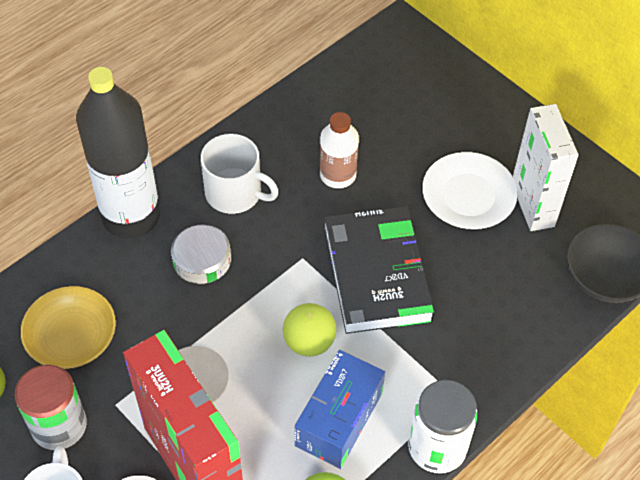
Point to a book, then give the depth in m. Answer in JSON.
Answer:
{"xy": [378, 270], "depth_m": 1.638}

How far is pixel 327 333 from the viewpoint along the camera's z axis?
154.9 cm

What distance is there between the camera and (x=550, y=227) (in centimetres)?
171.6

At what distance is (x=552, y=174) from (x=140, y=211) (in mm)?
589

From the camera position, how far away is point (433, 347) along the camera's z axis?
63.09 inches

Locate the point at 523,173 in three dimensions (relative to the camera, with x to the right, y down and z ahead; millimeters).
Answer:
(302, -99, 1696)

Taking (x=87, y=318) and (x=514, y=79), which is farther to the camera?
(x=514, y=79)

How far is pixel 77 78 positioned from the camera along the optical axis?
3005 mm

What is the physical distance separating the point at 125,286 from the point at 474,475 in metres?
1.065

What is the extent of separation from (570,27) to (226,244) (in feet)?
1.972

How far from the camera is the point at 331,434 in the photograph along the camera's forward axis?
1454 mm

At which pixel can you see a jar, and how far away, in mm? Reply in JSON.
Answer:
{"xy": [442, 426], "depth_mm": 1396}

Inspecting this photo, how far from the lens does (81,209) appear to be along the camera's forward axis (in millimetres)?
2775

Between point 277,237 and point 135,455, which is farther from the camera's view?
point 277,237

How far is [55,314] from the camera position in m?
1.617

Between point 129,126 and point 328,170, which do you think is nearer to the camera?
point 129,126

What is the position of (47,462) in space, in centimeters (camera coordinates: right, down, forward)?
(-35.8, 29.2, 150.1)

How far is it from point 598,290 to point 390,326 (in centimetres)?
30.9

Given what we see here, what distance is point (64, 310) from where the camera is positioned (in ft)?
5.318
